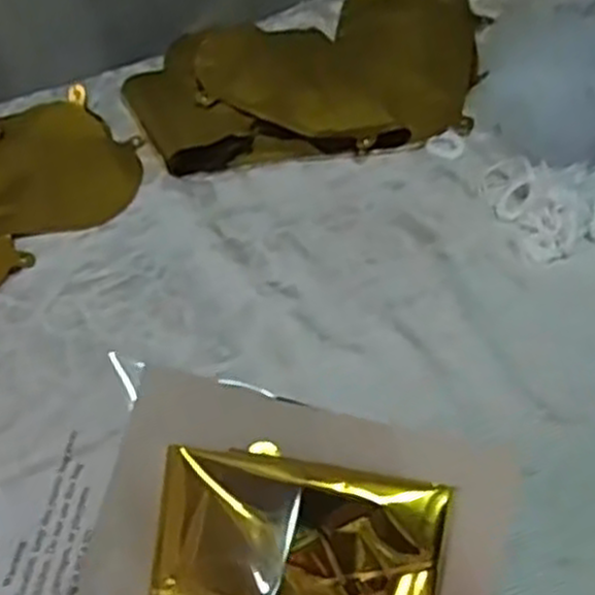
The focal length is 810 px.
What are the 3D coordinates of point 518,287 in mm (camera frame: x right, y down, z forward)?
(143, -4, 540)

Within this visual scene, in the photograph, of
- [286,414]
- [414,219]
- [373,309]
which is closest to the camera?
[286,414]

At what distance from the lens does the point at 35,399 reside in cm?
50.8

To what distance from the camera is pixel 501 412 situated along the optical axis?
0.47 meters

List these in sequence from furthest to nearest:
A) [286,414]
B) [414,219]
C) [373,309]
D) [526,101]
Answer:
1. [526,101]
2. [414,219]
3. [373,309]
4. [286,414]

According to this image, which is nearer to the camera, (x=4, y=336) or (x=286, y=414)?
(x=286, y=414)

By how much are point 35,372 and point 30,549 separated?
8.89 inches

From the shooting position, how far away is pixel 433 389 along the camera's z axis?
1.585 ft

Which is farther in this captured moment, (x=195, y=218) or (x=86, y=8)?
(x=86, y=8)

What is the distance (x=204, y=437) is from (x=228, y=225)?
283 millimetres

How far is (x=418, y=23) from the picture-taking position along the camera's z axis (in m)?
0.77

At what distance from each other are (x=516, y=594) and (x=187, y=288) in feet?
0.98

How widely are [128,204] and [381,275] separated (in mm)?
201

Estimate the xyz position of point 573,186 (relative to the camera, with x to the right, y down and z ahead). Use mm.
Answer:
(181, -70, 561)

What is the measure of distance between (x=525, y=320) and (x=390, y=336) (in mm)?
85

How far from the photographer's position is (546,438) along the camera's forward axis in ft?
1.48

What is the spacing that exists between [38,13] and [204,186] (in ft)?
0.66

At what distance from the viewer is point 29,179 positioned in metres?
0.65

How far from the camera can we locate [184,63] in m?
0.73

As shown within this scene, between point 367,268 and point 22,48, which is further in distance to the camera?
point 22,48

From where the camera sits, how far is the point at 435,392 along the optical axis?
1.576 feet

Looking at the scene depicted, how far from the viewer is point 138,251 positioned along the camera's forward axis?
1.948 feet

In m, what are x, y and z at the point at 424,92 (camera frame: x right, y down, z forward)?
(0.100, -0.157, 0.685)
